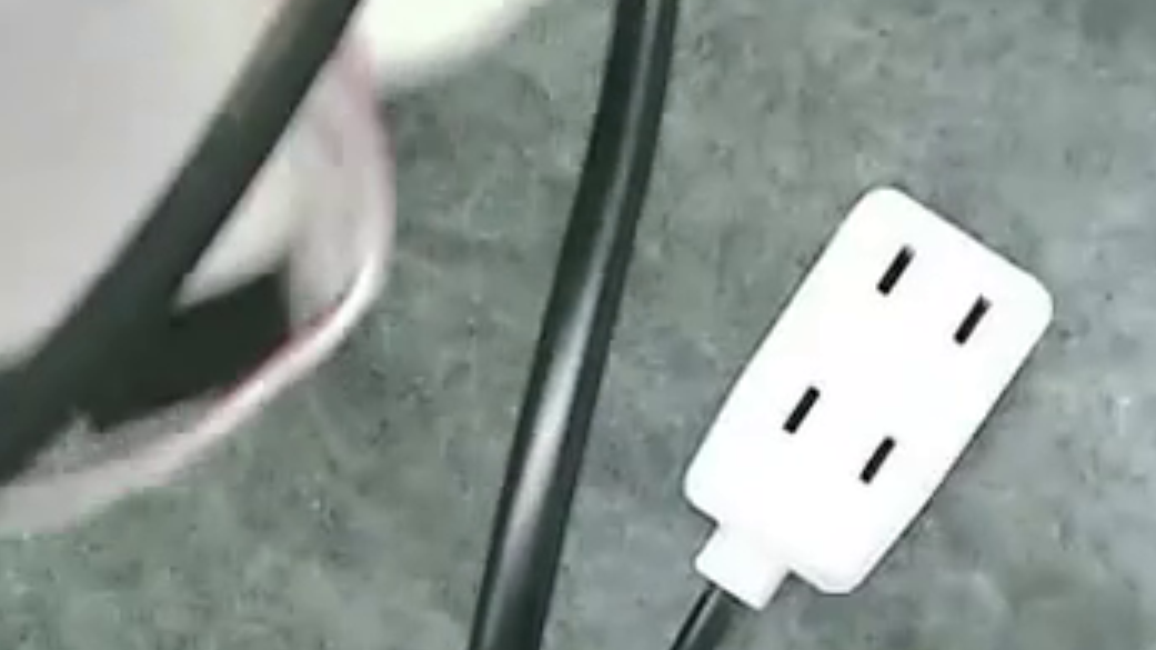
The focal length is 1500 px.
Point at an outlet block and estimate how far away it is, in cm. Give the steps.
Pixel: (864, 391)
Edges: (734, 592), (971, 237)
Apparent span = √((971 - 734)² + (592 - 237)²) = 427 px
True span ≈ 5.7 cm
Depth = focal length × true span / apparent span = 1500 × 5.7 / 427 = 20.0 cm
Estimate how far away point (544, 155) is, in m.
0.221
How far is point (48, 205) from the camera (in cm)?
22.0
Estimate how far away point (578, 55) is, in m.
0.223
